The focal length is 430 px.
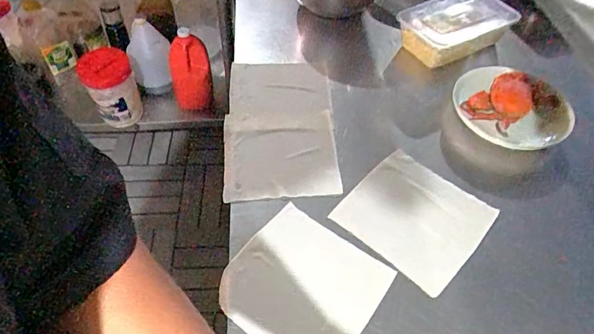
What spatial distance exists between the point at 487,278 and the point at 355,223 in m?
0.216

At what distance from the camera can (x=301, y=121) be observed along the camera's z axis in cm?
87.4

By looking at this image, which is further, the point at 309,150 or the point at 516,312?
the point at 309,150

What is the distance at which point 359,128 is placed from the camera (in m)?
0.950

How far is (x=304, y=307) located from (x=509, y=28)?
0.832 metres

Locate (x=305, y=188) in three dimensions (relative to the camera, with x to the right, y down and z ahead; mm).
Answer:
(14, 37, 756)

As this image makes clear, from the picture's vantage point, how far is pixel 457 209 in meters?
0.739

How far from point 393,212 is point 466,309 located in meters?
0.188

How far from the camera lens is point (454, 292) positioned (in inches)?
25.24

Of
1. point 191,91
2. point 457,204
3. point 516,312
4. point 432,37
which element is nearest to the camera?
point 516,312

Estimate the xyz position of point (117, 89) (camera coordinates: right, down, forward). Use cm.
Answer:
(-61.8, -26.7, 148.9)

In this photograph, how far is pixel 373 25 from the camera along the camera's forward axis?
45.80 inches

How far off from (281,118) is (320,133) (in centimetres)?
9.0

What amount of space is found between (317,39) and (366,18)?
0.541 ft

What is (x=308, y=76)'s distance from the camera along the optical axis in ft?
3.088

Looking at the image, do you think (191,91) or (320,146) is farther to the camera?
(191,91)

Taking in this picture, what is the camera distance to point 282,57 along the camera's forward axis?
1090 millimetres

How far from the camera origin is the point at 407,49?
1.034 meters

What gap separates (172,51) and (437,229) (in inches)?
46.79

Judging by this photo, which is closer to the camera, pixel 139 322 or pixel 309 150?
pixel 139 322

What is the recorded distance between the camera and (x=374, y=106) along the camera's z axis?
0.945 m

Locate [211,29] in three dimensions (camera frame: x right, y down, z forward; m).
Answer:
(-0.323, -0.522, 1.645)

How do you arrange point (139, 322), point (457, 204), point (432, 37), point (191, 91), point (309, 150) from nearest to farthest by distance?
point (139, 322) → point (457, 204) → point (309, 150) → point (432, 37) → point (191, 91)
